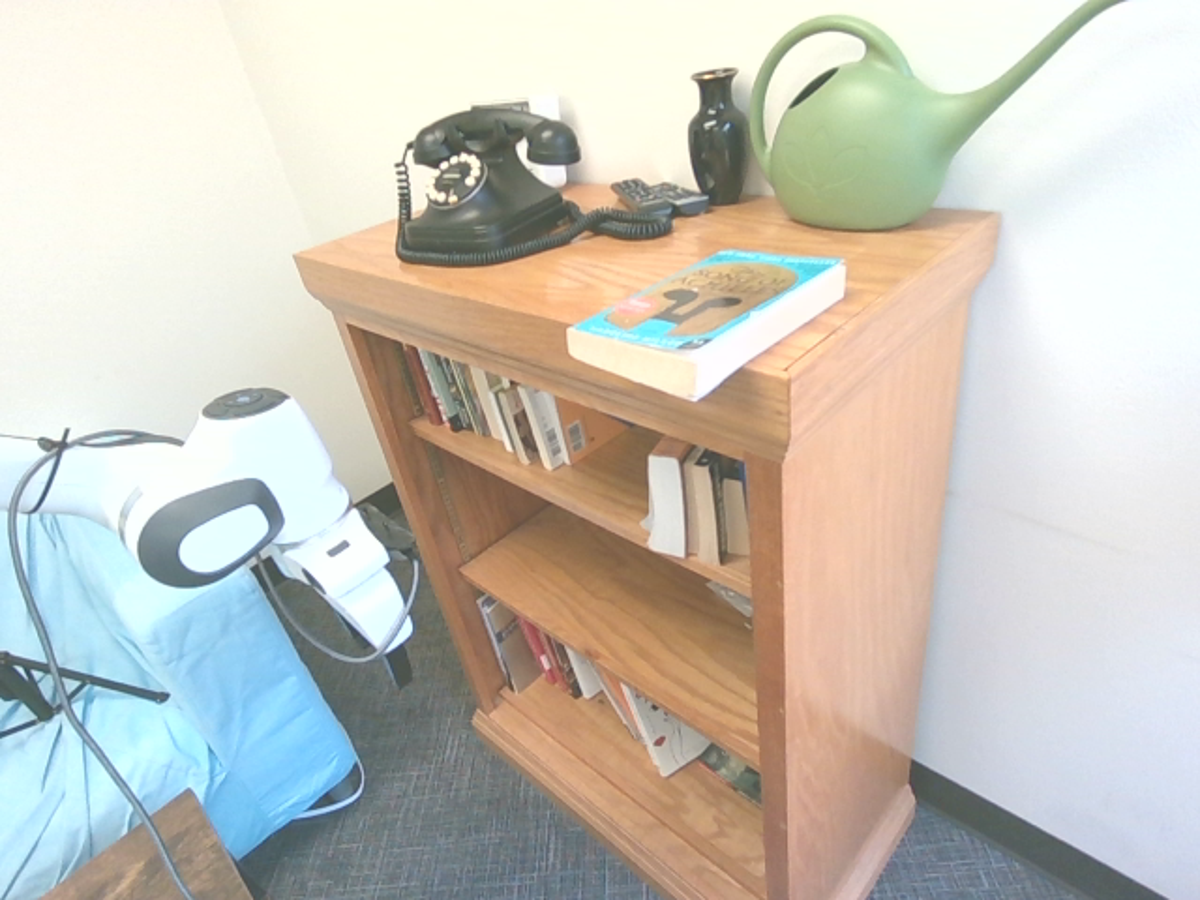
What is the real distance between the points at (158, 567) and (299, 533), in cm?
11.4
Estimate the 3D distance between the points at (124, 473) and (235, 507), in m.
0.12
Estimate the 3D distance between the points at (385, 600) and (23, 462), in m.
0.31
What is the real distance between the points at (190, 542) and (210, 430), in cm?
9.3
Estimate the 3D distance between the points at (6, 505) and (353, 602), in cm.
27.9
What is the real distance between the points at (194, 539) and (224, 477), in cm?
5.4
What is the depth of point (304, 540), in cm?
66.3
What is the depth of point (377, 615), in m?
0.67
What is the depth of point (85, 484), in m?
0.62
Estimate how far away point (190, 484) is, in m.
0.59
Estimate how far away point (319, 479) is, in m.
0.65
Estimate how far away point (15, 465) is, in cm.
57.9
